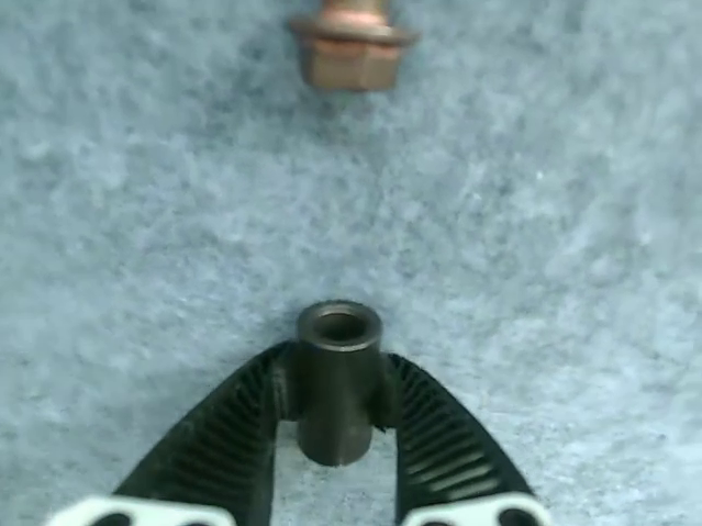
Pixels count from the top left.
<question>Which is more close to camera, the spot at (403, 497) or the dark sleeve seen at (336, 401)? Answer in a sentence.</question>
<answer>The spot at (403, 497) and the dark sleeve seen at (336, 401) differ in depth, and the closer of them is the spot at (403, 497).</answer>
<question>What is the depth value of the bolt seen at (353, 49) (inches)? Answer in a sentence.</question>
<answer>The depth of the bolt seen at (353, 49) is 2.8 inches.</answer>
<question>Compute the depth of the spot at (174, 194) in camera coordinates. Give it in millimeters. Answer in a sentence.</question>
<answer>Seen from the camera, the spot at (174, 194) lies at a depth of 95 millimeters.</answer>
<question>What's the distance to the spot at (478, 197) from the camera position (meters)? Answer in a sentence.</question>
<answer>In this image, the depth of the spot at (478, 197) is roughly 0.097 meters.</answer>
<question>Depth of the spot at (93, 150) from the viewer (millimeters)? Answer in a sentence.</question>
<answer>Relative to the camera, the spot at (93, 150) sits at a depth of 90 millimeters.</answer>
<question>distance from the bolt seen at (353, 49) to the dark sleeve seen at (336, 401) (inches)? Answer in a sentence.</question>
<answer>The distance from the bolt seen at (353, 49) to the dark sleeve seen at (336, 401) is 2.7 inches.</answer>
